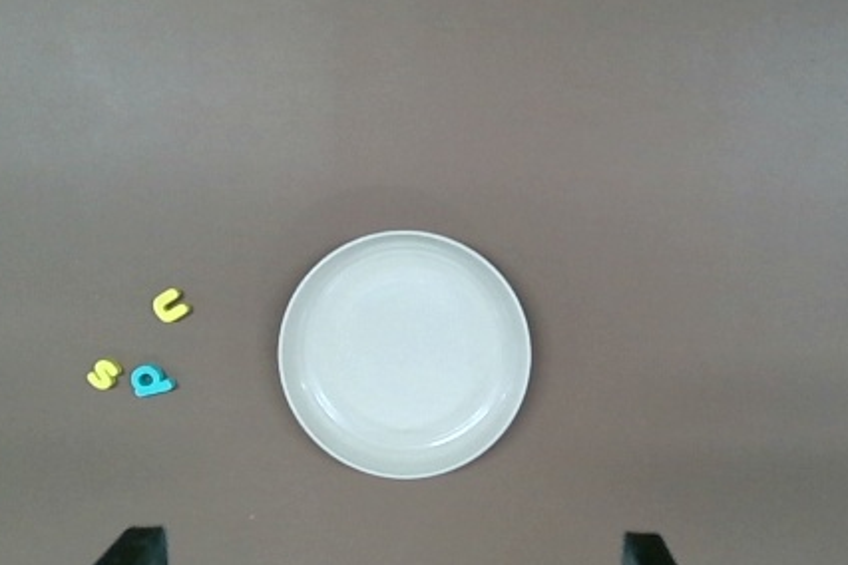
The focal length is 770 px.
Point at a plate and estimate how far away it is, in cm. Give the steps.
Location: (405, 345)
Opposite edges: (279, 355), (530, 355)
Size in pixels = 530 - 279 = 251 px
True size: about 19.8 cm
Depth = focal length * true size / size in pixels = 770 * 19.8 / 251 = 60.7 cm
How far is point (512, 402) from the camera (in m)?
0.610
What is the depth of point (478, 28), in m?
0.602
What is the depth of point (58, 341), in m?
0.632
